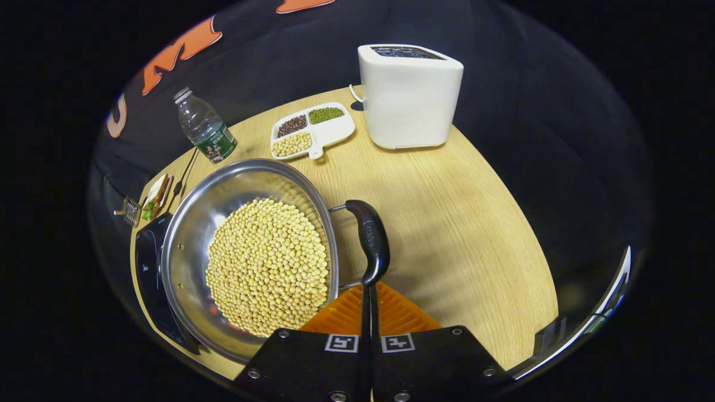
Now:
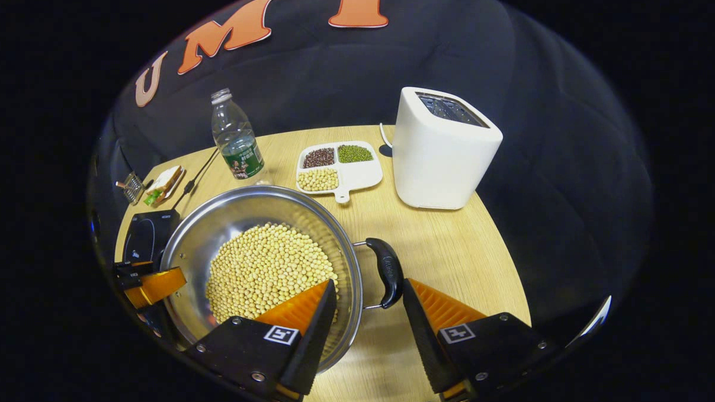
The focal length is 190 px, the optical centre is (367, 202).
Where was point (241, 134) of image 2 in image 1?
[210, 122]
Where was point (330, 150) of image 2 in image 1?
[302, 117]
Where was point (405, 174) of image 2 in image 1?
[376, 119]
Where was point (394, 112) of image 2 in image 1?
[358, 71]
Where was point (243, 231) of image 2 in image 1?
[234, 211]
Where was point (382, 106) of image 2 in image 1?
[348, 69]
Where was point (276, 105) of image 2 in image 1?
[243, 91]
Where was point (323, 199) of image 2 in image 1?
[299, 161]
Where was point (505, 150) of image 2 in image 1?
[485, 93]
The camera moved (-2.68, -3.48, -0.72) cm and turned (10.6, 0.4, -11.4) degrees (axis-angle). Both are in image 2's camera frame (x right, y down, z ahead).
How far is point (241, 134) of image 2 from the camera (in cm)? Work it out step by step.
Same point in image 1: (210, 122)
Lens distortion: too large to triangulate
Depth by eye ≈ 21.0 cm
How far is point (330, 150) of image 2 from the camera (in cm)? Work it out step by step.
Same point in image 1: (302, 117)
Lens distortion: too large to triangulate
Depth by eye ≈ 38.7 cm
